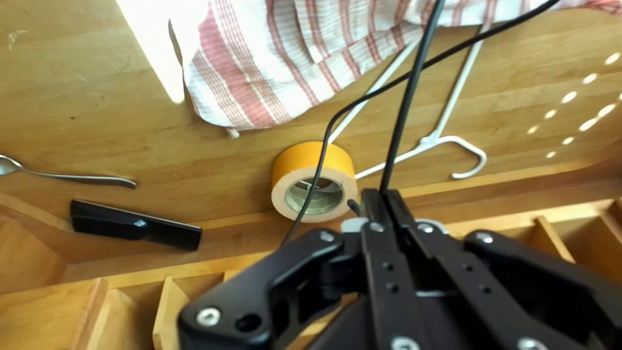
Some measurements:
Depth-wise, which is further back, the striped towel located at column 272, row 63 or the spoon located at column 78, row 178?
spoon

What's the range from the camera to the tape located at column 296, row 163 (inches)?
18.0

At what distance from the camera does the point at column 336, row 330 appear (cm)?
8.4

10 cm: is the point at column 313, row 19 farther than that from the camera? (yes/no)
yes

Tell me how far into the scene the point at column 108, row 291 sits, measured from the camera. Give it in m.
0.434

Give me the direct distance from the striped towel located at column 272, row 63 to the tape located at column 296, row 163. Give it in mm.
140

